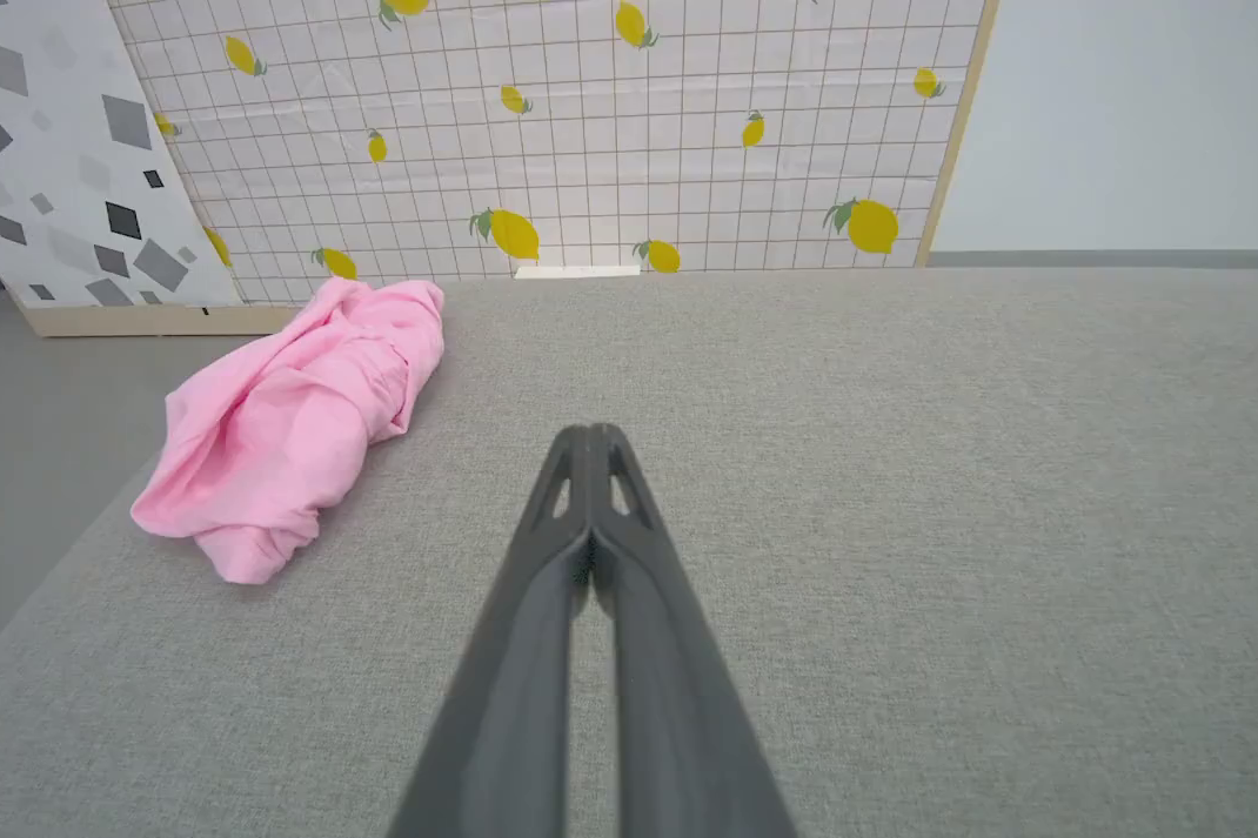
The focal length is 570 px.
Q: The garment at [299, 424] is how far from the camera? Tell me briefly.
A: Seen from the camera, the garment at [299, 424] lies at a depth of 10.9 in.
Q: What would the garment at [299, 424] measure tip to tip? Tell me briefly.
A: The estimated length of the garment at [299, 424] is 8.0 in.
